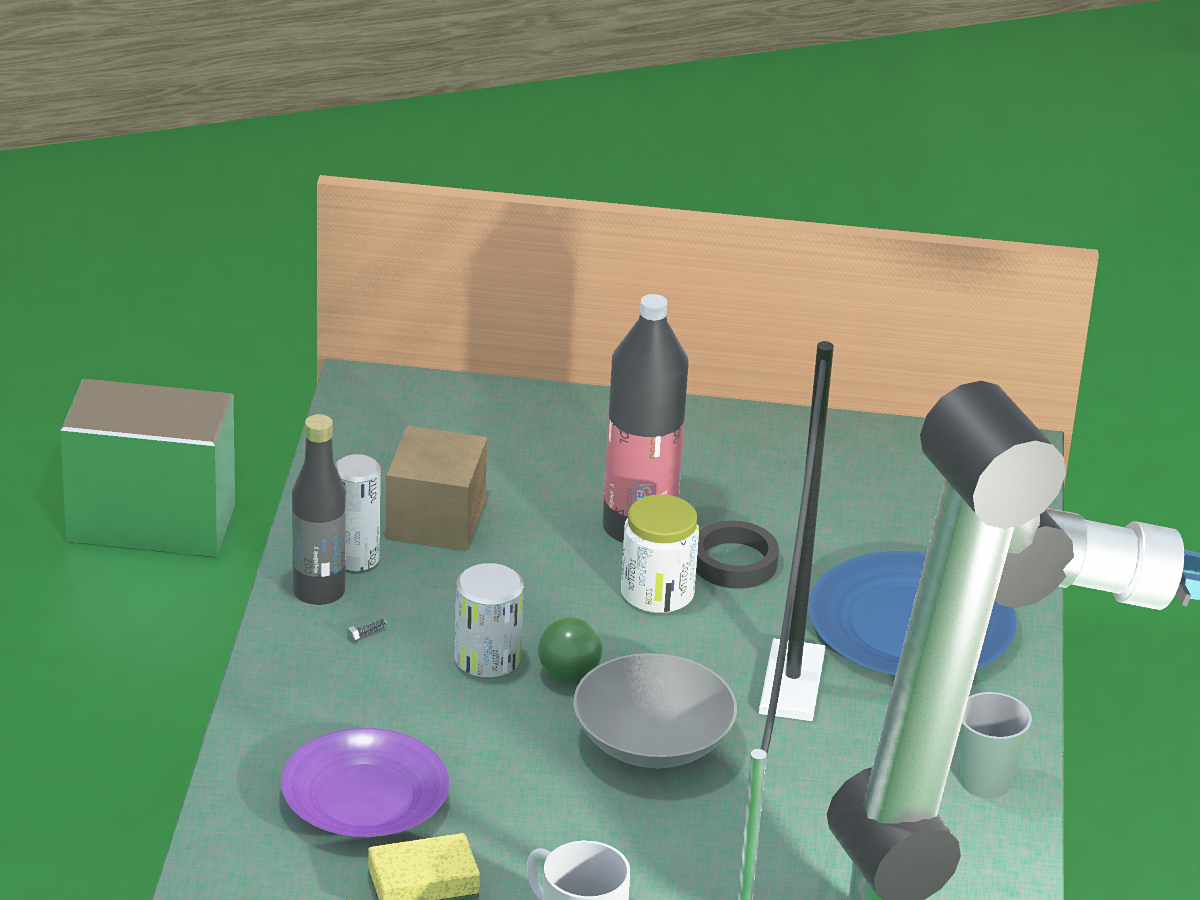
From the lens, the bowl seen at x=654, y=709 is about 3.8 meters away.
In this image, the depth of the point at x=631, y=456 is roughly 4.0 meters.
Measured from the camera, the bottle seen at x=318, y=519 is 3.9 meters away.
In this image, the depth of the point at x=430, y=441 is roughly 4.1 meters.
Seen from the camera, of the point at x=774, y=120 and the sponge seen at x=424, y=870 the further one is the point at x=774, y=120.
From where the picture was taken, the bolt seen at x=364, y=630 is about 3.9 meters away.
